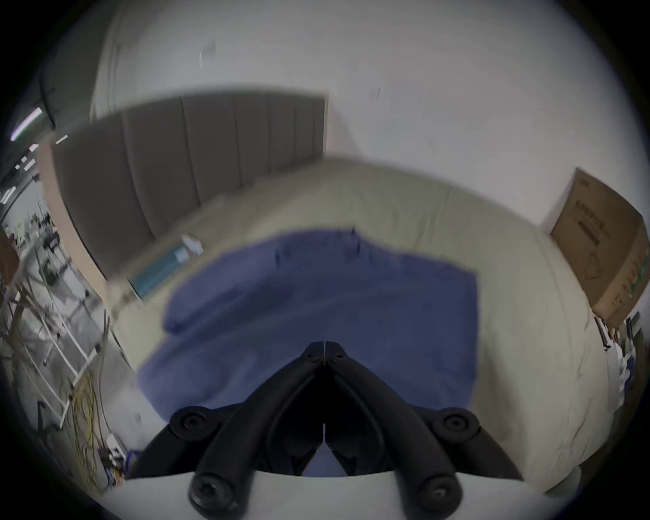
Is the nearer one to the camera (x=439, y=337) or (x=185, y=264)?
(x=439, y=337)

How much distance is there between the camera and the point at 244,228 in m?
0.365

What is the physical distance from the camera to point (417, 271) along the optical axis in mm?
293

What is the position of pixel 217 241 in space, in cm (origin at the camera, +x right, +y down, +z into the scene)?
(-20.3, -3.6, 32.8)

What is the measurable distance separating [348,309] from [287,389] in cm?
17.4

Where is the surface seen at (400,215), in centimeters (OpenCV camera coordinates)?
(18.5, -11.3, 44.2)

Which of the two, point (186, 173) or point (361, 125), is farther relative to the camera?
point (361, 125)

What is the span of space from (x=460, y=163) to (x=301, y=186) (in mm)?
826

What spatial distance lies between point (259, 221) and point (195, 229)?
0.491ft

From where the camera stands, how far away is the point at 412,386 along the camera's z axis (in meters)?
0.155

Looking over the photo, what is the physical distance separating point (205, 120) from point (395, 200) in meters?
0.564

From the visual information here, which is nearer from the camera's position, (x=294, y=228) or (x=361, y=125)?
(x=294, y=228)

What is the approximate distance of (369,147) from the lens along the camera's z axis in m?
0.911

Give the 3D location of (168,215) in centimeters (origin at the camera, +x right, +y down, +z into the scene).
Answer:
(-38.5, -11.3, 36.2)

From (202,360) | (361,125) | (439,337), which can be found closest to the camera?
(202,360)

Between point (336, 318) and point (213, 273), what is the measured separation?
0.181 m

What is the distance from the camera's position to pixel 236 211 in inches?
16.45

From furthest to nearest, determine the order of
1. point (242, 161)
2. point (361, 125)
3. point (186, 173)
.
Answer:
point (361, 125)
point (242, 161)
point (186, 173)

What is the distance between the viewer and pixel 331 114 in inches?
34.15

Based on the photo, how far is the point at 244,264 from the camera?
0.259m

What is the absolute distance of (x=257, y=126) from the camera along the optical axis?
50.6 centimetres

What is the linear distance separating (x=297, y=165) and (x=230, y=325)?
2.403 feet

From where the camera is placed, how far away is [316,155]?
908 millimetres
